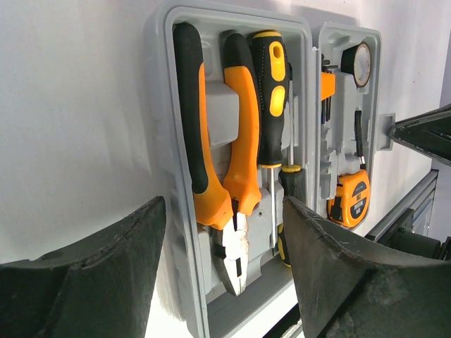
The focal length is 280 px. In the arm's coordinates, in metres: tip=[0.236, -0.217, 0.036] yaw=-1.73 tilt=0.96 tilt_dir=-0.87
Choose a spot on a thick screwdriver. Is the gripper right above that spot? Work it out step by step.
Thick screwdriver: at (268, 49)
Spot straight below the gripper: (220, 202)
Error right in the image ~ 0.038 m
Error up in the image ~ 0.084 m
Image right, in the arm's axes = (cos(yaw), sin(yaw)) = (cos(-1.73), sin(-1.73)) = (-0.159, -0.987)
Image up, in the arm's axes = (-sin(yaw), cos(yaw)) = (0.987, -0.159)
Move = error right * image right + error up * image up = 0.038 * (-0.159, -0.987) + 0.084 * (0.987, -0.159) = (0.077, -0.051) m
New position = tip + move = (0.236, -0.217) + (0.077, -0.051) = (0.313, -0.268) m
Distance to move = sqrt(0.077**2 + (-0.051)**2) = 0.092 m
Lined up (within 0.02 m)? 0.092 >= 0.02, so no
